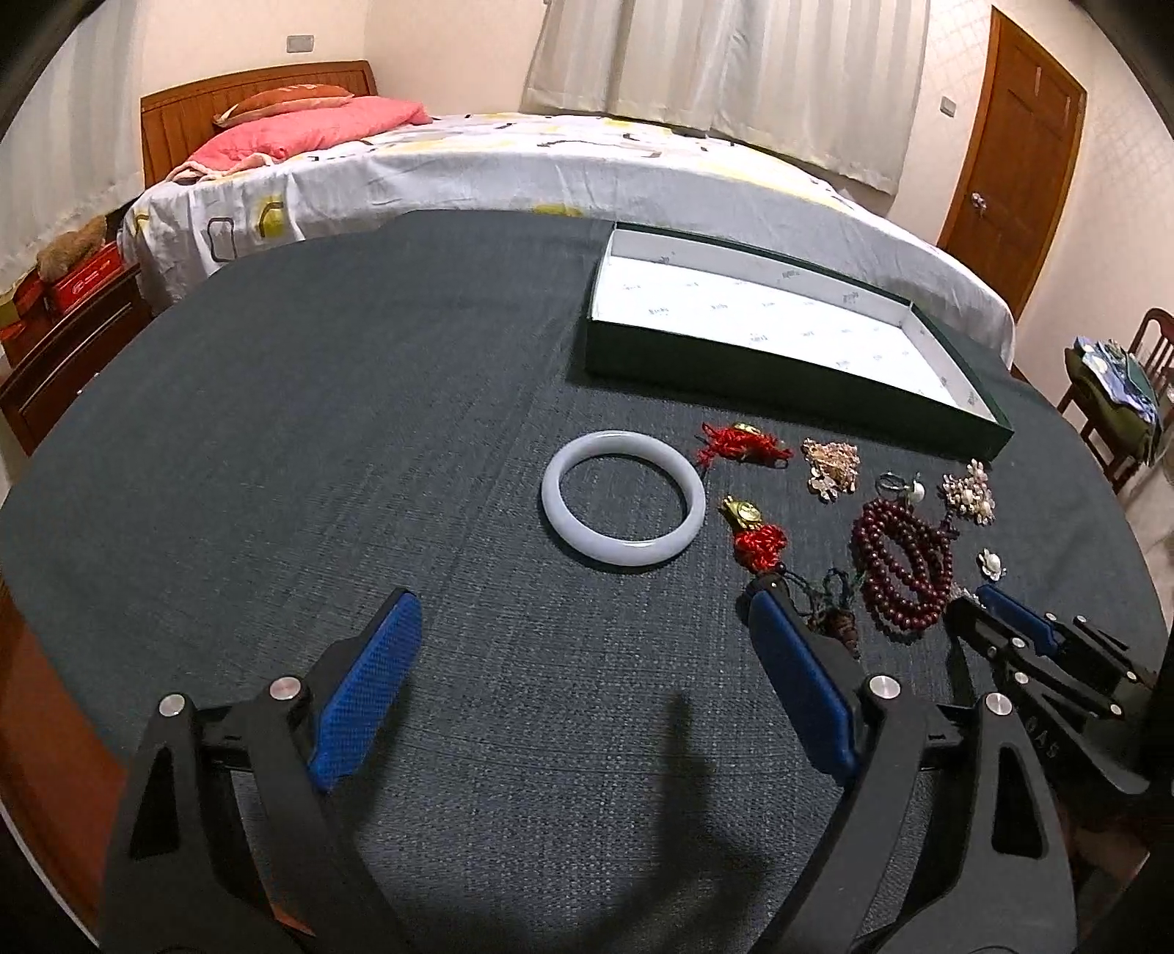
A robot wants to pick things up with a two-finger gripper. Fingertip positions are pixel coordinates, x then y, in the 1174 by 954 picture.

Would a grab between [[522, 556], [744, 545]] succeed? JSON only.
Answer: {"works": false, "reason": "slips"}

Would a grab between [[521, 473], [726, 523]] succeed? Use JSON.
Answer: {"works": true}

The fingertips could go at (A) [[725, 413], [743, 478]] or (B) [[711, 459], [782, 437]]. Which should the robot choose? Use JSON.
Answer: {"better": "A", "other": "slips"}

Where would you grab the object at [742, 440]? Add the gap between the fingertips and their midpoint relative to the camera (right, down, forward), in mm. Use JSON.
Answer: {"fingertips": [[734, 416], [753, 476]], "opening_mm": 43, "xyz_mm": [79, -15, 219]}

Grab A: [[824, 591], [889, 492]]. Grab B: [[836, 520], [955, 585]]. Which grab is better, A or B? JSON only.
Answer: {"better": "B", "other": "slips"}

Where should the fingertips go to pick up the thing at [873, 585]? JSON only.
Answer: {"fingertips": [[864, 495], [930, 650]]}

